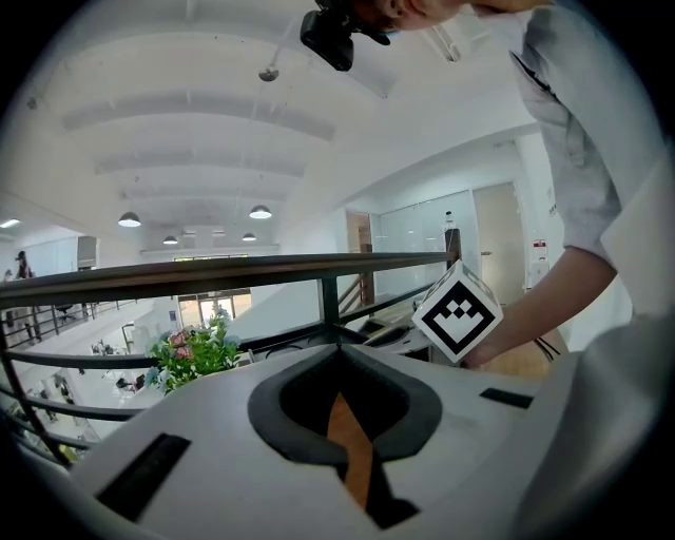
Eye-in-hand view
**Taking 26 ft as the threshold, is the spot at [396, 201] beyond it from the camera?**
no

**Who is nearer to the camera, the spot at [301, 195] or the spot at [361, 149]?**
the spot at [361, 149]

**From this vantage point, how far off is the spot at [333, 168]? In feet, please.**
11.2 ft

